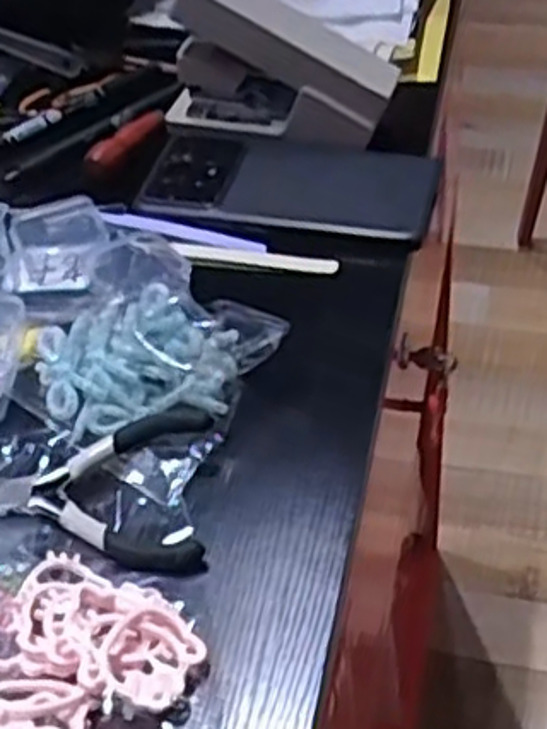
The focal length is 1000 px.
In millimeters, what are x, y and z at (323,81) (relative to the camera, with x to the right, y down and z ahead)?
(28, -153, 557)

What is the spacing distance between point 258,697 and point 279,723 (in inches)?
0.50

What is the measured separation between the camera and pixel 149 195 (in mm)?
553

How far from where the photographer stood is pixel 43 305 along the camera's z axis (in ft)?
1.708

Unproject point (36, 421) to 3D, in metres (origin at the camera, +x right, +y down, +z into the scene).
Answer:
(-0.105, 0.026, 0.448)

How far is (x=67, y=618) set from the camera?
360 millimetres

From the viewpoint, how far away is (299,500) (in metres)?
0.417

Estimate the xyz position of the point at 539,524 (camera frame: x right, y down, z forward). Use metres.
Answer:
(0.340, 0.205, 1.259)

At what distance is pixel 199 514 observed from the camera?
417 millimetres

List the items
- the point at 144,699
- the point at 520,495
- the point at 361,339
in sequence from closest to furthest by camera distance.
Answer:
the point at 144,699 < the point at 361,339 < the point at 520,495

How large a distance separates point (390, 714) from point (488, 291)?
699 mm

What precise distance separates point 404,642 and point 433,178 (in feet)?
2.448

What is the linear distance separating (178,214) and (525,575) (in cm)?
83.0

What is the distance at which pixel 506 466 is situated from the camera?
1.318m

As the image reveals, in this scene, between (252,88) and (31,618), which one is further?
(252,88)

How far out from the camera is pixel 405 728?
3.575 feet

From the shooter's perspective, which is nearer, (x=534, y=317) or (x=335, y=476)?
(x=335, y=476)

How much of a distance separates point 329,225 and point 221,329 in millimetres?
108

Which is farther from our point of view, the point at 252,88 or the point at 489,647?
the point at 489,647

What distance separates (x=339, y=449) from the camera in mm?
445

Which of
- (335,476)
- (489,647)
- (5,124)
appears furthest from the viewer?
(489,647)

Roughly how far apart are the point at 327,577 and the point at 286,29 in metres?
0.305

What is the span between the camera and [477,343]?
146.6cm
